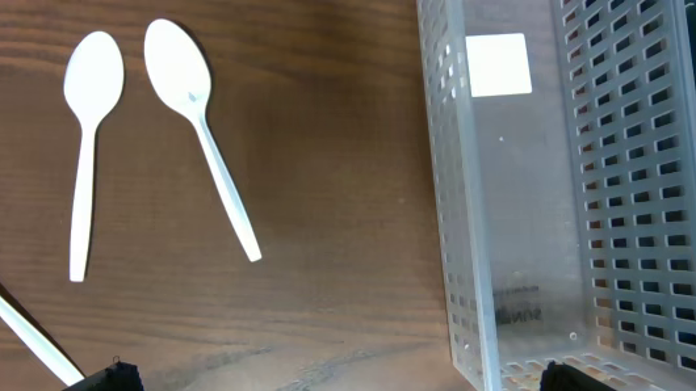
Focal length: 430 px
[request] If y grows downward from the top of the photo, does the white spoon at (95, 64) have a smaller y than the white utensil handle at (226, 190)?
[reply] yes
[request] If a scanner bar swept this photo starting at its right side, which would it pass over sooner, the white spoon at (95, 64) or the white utensil handle at (226, 190)?
[reply] the white utensil handle
[request] Suppose the image were accidentally flipped horizontally. Would the white utensil handle at (226, 190) then show up to the left or right of the white spoon at (95, 64)?
[reply] left
[request] With y measured upward from the image's bottom edge, is the y of the white spoon at (95, 64) less than the y of the white utensil handle at (226, 190)?
[reply] no
